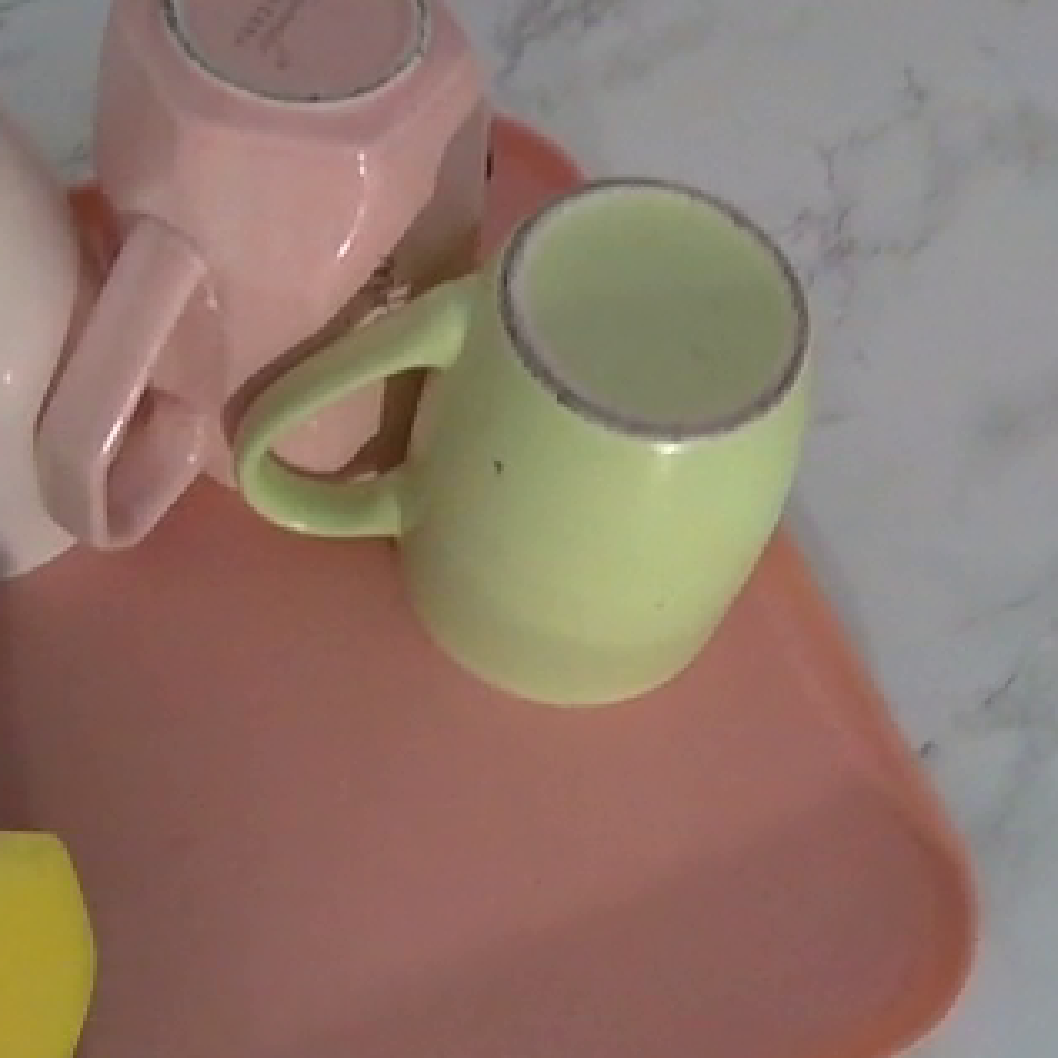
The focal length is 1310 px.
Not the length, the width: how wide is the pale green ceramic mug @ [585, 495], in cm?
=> 8.2 centimetres
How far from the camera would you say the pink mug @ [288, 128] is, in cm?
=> 22.5 centimetres
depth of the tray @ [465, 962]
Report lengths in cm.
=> 27.3 centimetres
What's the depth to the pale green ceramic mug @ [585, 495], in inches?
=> 9.0 inches
